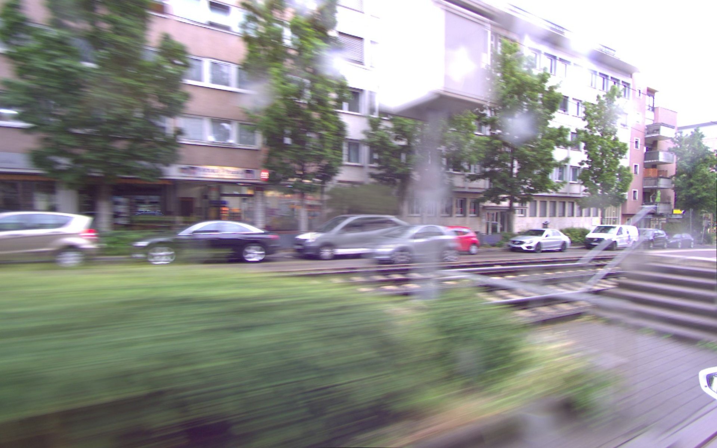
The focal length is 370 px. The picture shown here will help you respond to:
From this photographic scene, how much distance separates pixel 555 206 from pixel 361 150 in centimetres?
2223

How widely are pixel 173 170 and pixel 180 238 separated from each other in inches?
296

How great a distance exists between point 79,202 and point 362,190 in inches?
617

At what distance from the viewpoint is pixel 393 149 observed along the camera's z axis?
65.2ft

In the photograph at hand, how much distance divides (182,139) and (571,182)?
1336 inches

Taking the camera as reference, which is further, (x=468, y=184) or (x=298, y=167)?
(x=468, y=184)

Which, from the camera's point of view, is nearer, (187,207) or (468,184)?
(187,207)

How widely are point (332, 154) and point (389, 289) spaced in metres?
10.6

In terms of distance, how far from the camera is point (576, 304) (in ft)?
24.2

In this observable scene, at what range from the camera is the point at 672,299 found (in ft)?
18.5

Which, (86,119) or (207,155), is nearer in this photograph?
(86,119)

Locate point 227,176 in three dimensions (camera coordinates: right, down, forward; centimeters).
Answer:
(-698, -253, 1917)

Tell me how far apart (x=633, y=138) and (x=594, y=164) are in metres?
16.3

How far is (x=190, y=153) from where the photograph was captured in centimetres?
1824

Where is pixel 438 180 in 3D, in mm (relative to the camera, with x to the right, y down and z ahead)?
(740, -426, 3511)

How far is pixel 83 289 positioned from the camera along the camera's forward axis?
282 inches

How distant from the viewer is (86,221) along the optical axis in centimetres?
1092

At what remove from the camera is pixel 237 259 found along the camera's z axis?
13.0 meters

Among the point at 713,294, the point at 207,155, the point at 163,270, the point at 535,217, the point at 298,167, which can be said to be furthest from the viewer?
the point at 535,217

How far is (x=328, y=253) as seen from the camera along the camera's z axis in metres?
15.0

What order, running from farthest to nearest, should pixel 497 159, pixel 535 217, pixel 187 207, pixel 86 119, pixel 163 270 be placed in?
pixel 535 217, pixel 497 159, pixel 187 207, pixel 86 119, pixel 163 270

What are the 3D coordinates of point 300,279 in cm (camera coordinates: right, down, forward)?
(-151, 126, 916)

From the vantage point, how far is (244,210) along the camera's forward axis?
20393mm
